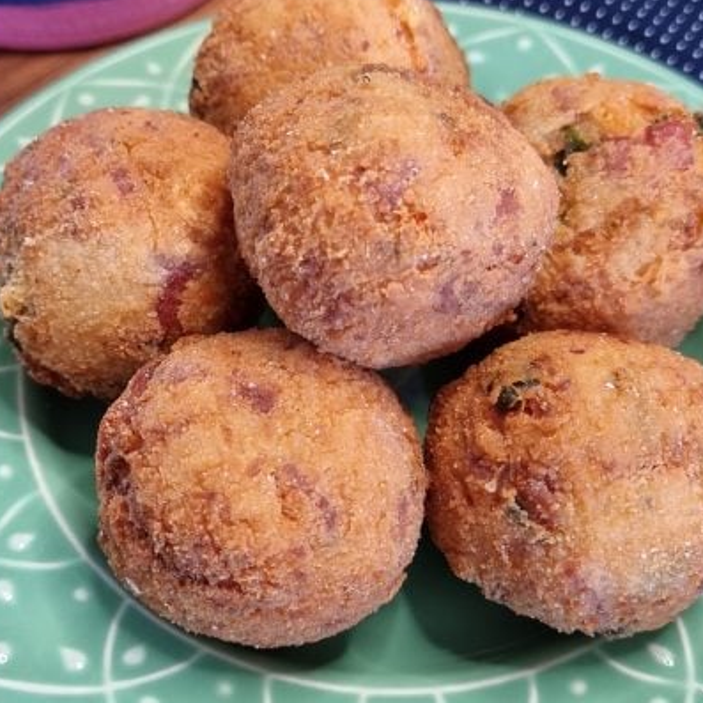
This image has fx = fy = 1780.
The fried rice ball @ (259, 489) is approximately two inches in width.
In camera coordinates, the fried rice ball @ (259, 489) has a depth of ten inches.
